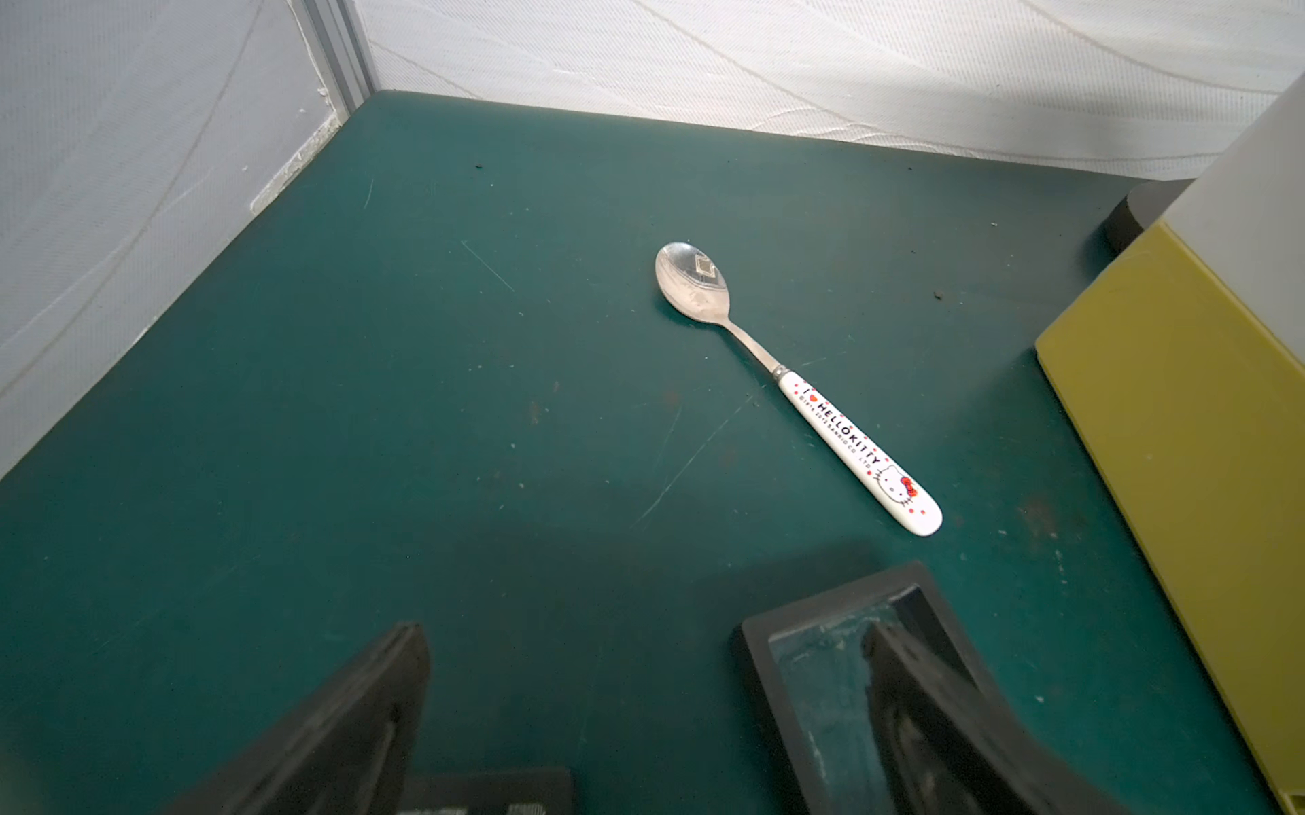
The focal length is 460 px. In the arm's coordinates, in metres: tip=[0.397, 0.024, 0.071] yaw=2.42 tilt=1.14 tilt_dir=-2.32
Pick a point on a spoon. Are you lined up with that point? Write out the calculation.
Spoon: at (690, 281)
Going straight down, the gripper lands at: (637, 694)
Error right in the picture ≈ 0.024 m
Error up in the picture ≈ 0.168 m
Picture right, in the arm's axes = (cos(yaw), sin(yaw)) = (cos(2.42), sin(2.42)) = (-0.751, 0.661)
Picture up, in the arm's axes = (-sin(yaw), cos(yaw)) = (-0.661, -0.751)
Move = error right × picture right + error up × picture up = 0.024 × (-0.751, 0.661) + 0.168 × (-0.661, -0.751) = (-0.129, -0.110) m
Goal = tip + move = (0.397, 0.024) + (-0.129, -0.110) = (0.268, -0.086) m
Length of the move = √((-0.129)² + (-0.110)²) = 0.170 m
Lined up (within 0.02 m)? 0.170 ≥ 0.02, so no
